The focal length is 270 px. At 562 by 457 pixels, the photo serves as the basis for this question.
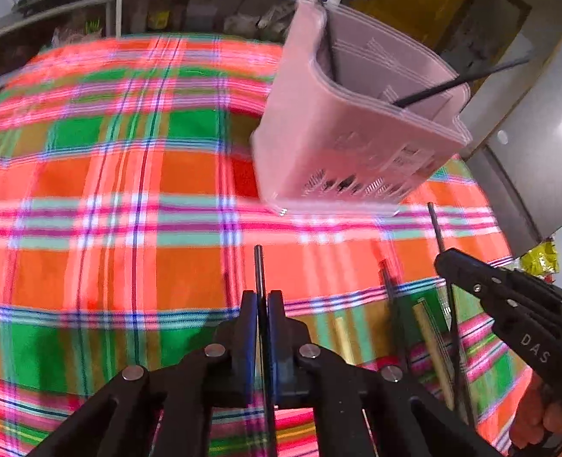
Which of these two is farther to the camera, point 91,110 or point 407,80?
point 91,110

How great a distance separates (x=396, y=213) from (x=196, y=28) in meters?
1.431

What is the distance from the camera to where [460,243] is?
0.264 metres

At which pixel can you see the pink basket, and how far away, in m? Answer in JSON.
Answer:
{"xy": [352, 135], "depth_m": 0.145}

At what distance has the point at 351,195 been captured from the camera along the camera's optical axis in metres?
0.211

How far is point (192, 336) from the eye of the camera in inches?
5.55

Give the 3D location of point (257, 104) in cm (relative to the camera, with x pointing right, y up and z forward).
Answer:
(-2.3, 12.9, 25.4)

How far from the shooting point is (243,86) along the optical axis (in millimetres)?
263

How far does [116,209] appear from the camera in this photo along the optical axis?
0.159 metres

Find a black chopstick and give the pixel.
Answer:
[259,268]

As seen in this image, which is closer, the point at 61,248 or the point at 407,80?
the point at 61,248

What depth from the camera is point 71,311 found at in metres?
0.118

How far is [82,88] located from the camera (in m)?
0.202

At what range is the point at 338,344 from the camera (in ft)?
0.546

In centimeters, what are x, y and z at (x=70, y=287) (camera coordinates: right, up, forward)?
(-13.1, -3.7, 12.4)

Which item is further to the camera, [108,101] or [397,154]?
[108,101]

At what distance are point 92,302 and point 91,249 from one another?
3.6 centimetres

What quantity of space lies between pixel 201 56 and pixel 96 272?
335mm

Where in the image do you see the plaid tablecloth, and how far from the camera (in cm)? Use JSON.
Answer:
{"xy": [94, 195], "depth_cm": 15.8}

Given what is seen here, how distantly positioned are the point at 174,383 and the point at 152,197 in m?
0.144
